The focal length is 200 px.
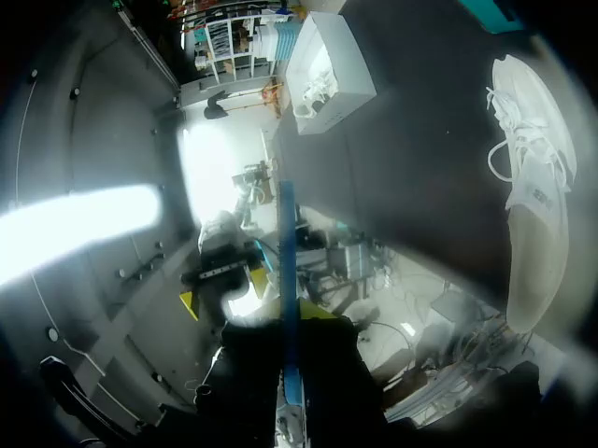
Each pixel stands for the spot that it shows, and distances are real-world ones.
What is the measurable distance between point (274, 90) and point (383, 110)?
480.5 centimetres

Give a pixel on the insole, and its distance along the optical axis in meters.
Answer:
(288, 271), 0.089 meters

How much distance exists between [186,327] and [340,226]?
12.381ft

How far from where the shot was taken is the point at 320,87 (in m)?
0.44

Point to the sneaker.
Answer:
(528, 206)

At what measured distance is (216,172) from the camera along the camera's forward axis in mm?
4148

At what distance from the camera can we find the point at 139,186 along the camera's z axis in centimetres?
279.8

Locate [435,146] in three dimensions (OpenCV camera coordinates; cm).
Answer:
(24.7, -13.9, 25.2)

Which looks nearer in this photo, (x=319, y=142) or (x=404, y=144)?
(x=404, y=144)

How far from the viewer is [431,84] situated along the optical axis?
0.20 m

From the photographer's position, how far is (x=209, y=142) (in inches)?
158.53

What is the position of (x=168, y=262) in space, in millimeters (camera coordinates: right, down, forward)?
(-2442, 714, 3298)

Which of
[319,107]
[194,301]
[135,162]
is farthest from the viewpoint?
[135,162]

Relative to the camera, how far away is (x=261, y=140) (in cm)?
425.2

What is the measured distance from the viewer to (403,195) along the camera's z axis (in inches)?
15.10

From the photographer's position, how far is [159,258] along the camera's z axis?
3.25 metres

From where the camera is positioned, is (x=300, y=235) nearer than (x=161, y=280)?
No

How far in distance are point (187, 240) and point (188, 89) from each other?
389.4cm

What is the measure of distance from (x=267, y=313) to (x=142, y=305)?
3.49 meters
